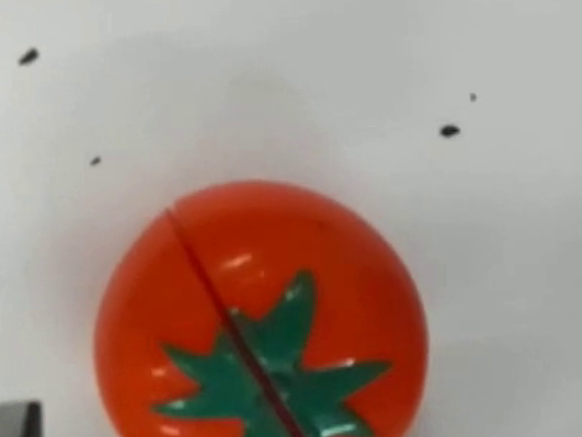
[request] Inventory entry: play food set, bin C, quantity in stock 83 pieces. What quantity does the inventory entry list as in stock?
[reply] 83 pieces
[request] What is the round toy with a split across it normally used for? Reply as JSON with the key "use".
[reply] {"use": "pretend cooking and cutting play"}
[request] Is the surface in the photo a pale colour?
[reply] Yes, it is.
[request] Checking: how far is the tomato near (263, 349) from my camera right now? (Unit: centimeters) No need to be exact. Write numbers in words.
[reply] sixteen centimetres
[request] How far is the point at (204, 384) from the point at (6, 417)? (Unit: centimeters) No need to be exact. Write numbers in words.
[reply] three centimetres
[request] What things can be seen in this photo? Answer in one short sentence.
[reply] A red toy tomato with a green leafy top sits on a pale surface with a few dark specks, and a dark grey object shows at the lower left edge.
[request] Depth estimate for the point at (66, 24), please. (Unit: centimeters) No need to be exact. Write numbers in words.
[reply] nineteen centimetres
